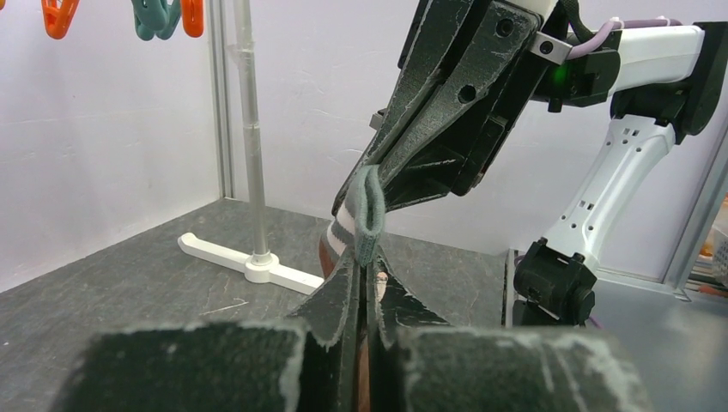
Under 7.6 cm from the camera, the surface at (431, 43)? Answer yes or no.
no
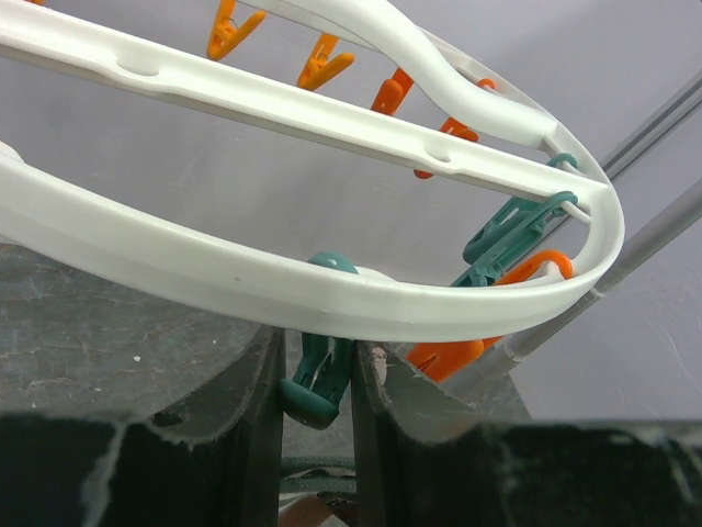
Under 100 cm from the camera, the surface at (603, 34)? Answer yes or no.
yes
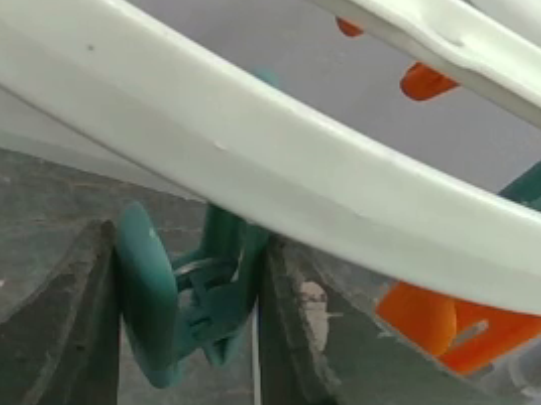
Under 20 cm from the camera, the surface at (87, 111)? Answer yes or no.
yes
